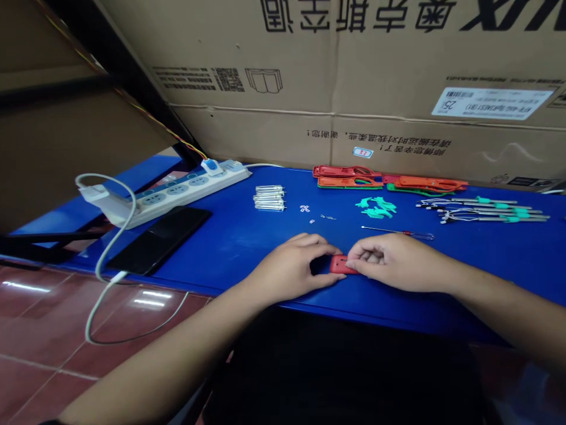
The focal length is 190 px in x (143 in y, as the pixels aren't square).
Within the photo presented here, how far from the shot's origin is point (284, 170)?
19.92 inches

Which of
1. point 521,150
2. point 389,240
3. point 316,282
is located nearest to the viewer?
point 389,240

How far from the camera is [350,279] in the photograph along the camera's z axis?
0.263 m

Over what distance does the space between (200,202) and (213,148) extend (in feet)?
0.703

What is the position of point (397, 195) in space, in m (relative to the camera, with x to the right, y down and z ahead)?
(0.252, -0.050, 0.374)

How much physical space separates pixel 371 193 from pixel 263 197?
23.9 centimetres

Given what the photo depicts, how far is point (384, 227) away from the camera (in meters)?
0.321

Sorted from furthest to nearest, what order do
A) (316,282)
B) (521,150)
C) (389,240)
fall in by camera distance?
(521,150) → (316,282) → (389,240)

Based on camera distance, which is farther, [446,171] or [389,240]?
[446,171]

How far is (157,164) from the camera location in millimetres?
595

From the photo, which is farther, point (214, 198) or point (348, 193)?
point (214, 198)

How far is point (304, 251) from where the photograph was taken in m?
0.243

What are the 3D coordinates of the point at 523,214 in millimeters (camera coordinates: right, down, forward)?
(469, 5, 282)

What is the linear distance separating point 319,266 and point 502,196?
1.478 feet

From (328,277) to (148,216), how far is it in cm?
36.1

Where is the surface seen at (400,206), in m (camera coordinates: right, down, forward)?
(0.242, -0.017, 0.351)

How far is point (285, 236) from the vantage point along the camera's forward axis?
35.3 cm

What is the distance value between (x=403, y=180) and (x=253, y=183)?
1.137 ft

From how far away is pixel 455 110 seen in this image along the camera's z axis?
256 mm

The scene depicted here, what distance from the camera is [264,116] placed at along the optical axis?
0.404m

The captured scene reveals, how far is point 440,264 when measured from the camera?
0.528ft

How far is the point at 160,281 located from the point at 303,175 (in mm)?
380
